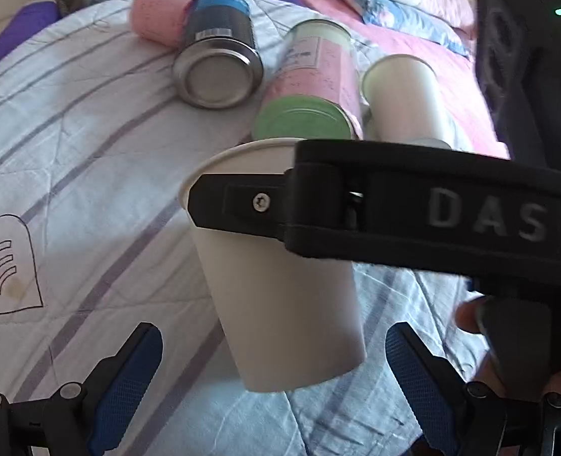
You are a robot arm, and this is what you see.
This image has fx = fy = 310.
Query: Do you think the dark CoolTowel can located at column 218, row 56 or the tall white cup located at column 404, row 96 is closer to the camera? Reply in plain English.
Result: the dark CoolTowel can
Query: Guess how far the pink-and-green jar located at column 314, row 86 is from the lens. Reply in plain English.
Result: 160 millimeters or so.
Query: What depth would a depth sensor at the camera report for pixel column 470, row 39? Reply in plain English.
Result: Pixel column 470, row 39 sits about 1137 millimeters away.
